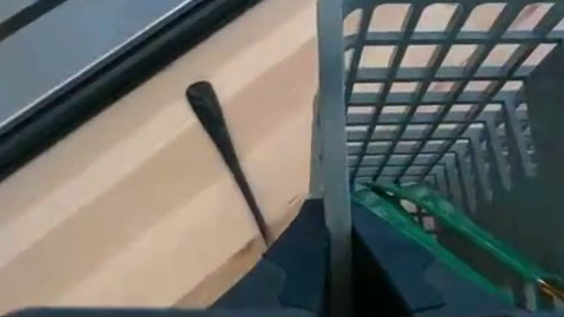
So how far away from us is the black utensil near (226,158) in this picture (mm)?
288 millimetres
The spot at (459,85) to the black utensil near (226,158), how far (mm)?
166 millimetres
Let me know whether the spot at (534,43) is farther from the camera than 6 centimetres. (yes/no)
yes
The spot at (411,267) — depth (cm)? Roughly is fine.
7 centimetres
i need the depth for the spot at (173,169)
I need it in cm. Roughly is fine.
29 centimetres
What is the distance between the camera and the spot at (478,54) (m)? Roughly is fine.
0.14 metres
